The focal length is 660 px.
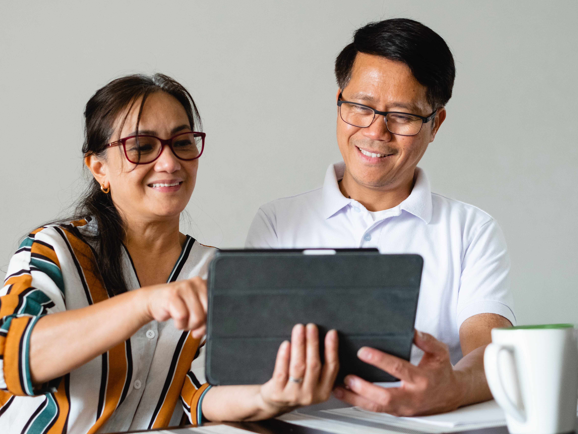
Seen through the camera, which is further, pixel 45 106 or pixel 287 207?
pixel 45 106

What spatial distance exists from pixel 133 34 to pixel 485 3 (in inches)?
80.3

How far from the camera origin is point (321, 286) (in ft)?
2.79

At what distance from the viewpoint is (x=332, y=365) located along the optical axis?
92 centimetres

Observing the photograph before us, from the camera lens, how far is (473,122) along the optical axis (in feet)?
12.3

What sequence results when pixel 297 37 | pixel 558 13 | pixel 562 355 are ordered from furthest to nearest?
pixel 558 13, pixel 297 37, pixel 562 355

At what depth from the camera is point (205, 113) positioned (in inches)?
125

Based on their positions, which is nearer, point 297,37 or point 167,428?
point 167,428

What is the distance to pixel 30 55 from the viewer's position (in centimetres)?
280

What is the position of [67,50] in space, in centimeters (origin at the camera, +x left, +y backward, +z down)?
(98, -287, -73)

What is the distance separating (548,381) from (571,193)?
342 centimetres

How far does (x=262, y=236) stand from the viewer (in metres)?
1.79

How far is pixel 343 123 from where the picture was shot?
5.76 feet

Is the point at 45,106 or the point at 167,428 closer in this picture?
the point at 167,428

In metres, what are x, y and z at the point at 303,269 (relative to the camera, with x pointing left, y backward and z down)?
(-0.02, -0.84, 0.07)

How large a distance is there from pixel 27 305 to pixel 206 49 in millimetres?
2273

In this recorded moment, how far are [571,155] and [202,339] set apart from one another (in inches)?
126

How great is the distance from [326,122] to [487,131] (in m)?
1.01

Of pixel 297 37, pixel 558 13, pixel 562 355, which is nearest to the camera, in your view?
pixel 562 355

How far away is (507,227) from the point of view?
151 inches

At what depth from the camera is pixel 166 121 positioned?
4.69 feet

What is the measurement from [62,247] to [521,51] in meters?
3.29

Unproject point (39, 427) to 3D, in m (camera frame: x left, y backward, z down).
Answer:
(0.47, -1.22, 0.39)
